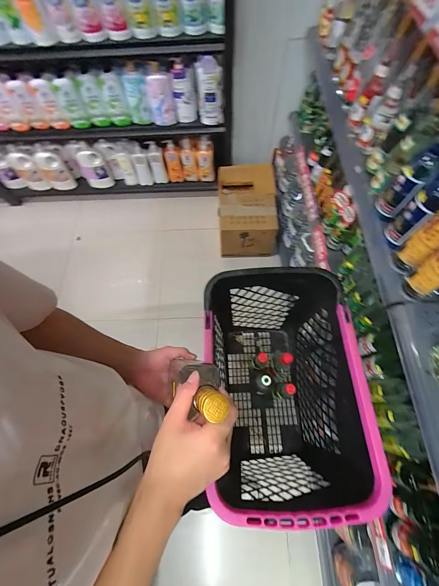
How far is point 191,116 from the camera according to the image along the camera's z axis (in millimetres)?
1252

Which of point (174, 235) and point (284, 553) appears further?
point (174, 235)

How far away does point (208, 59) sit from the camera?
1049 mm

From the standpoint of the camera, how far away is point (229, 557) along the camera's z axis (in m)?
1.10

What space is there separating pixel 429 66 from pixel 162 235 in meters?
1.57

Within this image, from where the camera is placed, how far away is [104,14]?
2.929 feet

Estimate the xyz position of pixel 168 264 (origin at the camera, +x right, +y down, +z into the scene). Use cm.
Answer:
(-40.6, -22.6, 209.7)

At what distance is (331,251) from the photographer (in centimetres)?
101.0

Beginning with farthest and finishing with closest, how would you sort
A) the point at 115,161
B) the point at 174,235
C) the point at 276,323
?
1. the point at 174,235
2. the point at 115,161
3. the point at 276,323

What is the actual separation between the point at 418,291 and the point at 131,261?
6.406 feet

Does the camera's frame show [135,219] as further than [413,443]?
Yes

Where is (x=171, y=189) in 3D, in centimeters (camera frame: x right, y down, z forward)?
(-29.8, -64.0, 162.9)

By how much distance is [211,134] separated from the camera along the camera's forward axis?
4.285ft

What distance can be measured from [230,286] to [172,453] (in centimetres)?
53.0

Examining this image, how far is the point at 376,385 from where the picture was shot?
0.71 m

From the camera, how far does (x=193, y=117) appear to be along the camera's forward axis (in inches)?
49.49

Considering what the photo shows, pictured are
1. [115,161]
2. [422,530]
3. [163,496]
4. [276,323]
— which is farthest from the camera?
[115,161]

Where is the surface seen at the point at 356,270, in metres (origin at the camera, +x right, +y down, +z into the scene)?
(0.411, -0.069, 0.792)

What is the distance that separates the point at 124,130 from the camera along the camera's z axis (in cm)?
125.4

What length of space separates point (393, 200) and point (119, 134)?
4.043ft

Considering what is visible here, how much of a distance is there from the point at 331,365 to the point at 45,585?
0.70 m

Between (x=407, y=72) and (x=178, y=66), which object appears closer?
(x=407, y=72)

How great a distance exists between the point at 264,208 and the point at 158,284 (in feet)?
3.95
